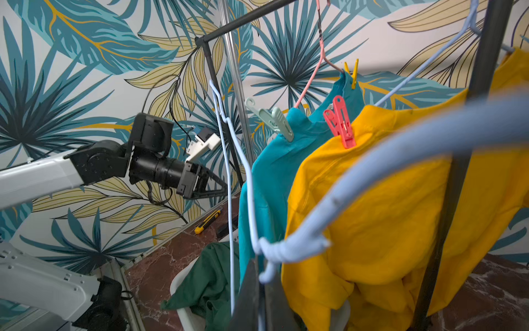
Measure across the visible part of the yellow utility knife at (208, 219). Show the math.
Real span ≈ 14.3 cm
Edge pixels: (195, 232), (221, 209)
Apparent span = sqrt((221 - 195)^2 + (232 - 209)^2) = 35 px
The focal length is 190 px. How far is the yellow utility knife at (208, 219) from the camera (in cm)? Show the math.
Distance from the camera = focal length * real span / apparent span = 190 * 14.3 / 35 = 77.6 cm
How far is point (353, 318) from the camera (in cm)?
39.6
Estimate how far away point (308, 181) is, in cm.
21.1
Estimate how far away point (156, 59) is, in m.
0.690
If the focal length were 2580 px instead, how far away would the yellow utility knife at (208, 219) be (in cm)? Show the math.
Distance from the camera = focal length * real span / apparent span = 2580 * 14.3 / 35 = 1054.1 cm
